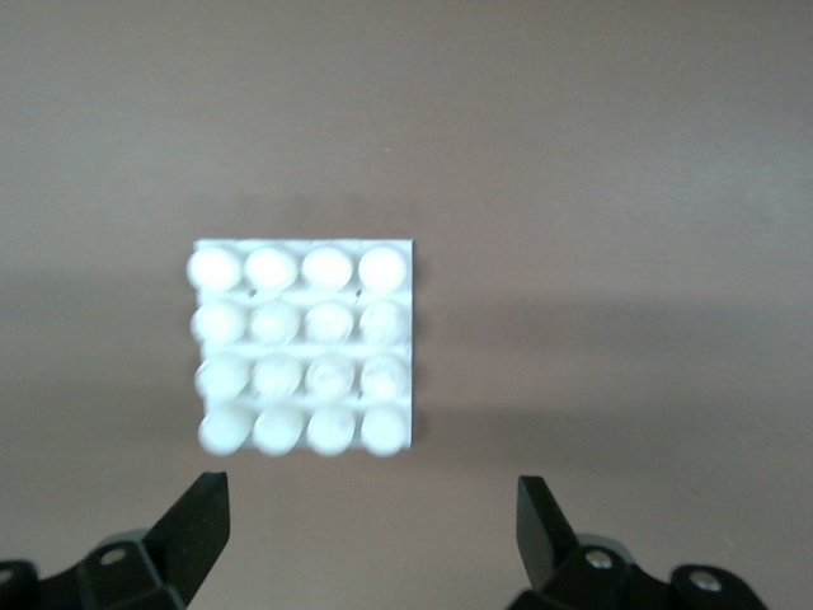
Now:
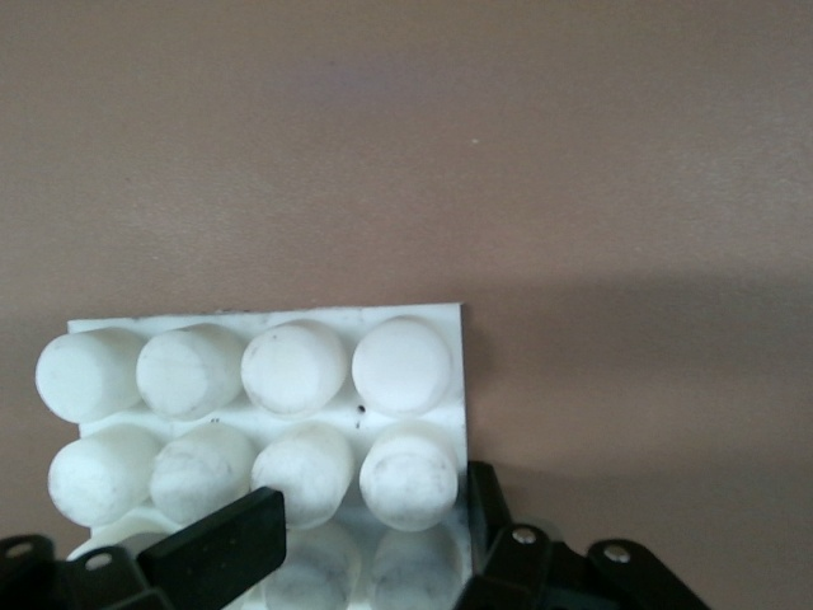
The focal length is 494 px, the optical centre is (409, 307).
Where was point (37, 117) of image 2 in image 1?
[139, 99]
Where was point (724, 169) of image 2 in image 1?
[502, 182]
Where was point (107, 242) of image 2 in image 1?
[175, 177]
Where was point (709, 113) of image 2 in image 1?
[498, 153]
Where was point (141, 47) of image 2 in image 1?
[207, 70]
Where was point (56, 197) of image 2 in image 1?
[146, 147]
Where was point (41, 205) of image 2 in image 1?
[136, 150]
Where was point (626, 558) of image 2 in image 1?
on the gripper
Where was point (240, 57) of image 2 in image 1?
[264, 86]
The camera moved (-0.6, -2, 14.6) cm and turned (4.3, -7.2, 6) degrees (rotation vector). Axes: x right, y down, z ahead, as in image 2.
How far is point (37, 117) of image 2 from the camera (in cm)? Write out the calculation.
Match in image 1: (139, 99)
Lens distortion: small
With the camera's turn undone = (139, 99) rotated by (-4.3, 7.2, -6) degrees = (204, 176)
Disparity in x = 204 - 37 = 167 px
Pixels from centre = 204 - 409 = -205 px
Depth = (focal length * move right - pixels from centre * move ahead) / disparity = (494 * (-0.6) - (-205) * 14.6) / 167 = (-296.4 - (-2993)) / 167 = 2696.6 / 167 = 16.1 cm
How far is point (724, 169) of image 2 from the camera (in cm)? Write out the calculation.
Match in image 1: (502, 182)
Lens distortion: small
With the camera's turn undone = (502, 182) rotated by (-4.3, 7.2, -6) degrees = (554, 205)
Disparity in x = 554 - 724 = -170 px
Pixels from centre = 554 - 409 = 145 px
Depth = (focal length * move right - pixels from centre * move ahead) / disparity = (494 * (-0.6) - 145 * 14.6) / (-170) = (-296.4 - 2117) / (-170) = -2413.4 / (-170) = 14.2 cm
